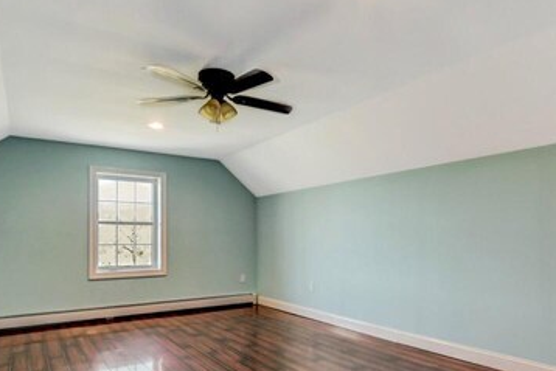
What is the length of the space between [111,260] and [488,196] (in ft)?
16.3

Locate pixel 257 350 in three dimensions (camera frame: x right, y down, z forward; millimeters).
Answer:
(-211, 1728, 3921)

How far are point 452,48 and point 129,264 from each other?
5.09 m

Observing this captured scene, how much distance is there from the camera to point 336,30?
2541 mm

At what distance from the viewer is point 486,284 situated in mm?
3400

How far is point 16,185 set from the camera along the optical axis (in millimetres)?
5185

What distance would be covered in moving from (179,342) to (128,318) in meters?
1.62

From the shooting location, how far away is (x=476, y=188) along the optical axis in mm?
3637

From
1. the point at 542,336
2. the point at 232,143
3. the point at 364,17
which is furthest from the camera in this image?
the point at 232,143

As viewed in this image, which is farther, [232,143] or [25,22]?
[232,143]

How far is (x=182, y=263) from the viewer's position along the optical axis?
6.18 meters

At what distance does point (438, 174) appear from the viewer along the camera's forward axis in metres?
4.00

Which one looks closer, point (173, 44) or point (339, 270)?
point (173, 44)

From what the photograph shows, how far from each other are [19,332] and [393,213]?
15.5ft

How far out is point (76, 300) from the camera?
531cm

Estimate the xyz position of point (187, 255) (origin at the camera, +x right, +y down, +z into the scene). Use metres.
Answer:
(-1.42, 1.15, 6.24)

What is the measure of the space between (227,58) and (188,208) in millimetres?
3795

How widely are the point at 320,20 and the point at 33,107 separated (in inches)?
121

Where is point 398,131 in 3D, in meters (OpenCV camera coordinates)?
(1.18, -0.50, 3.87)

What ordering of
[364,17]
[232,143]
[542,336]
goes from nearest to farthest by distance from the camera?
[364,17], [542,336], [232,143]

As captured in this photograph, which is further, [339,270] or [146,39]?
[339,270]

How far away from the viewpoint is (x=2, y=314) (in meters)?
4.85

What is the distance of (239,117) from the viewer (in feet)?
14.3
